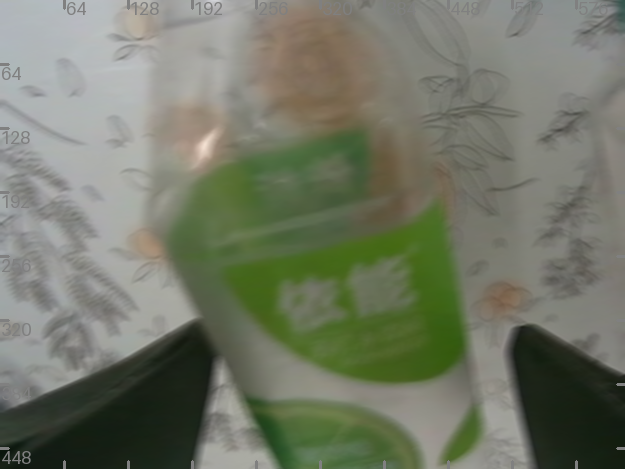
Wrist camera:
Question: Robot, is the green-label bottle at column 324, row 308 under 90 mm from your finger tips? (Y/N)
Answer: Y

